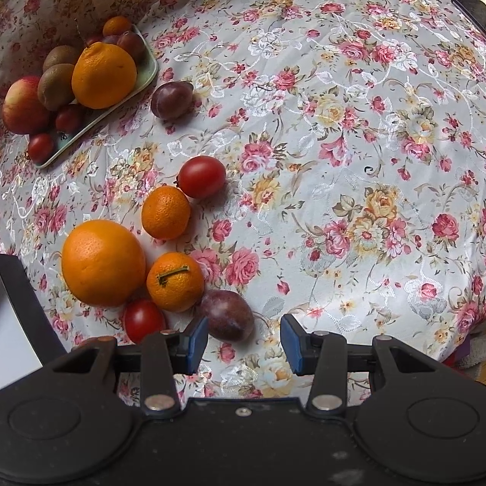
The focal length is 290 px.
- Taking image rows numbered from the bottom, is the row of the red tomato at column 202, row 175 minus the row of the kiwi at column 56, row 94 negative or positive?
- negative
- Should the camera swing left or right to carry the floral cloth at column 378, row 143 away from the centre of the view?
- left
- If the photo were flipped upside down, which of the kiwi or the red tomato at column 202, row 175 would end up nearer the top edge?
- the red tomato
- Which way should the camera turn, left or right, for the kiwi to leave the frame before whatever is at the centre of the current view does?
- right
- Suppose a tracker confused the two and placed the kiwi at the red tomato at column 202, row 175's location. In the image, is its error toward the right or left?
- right
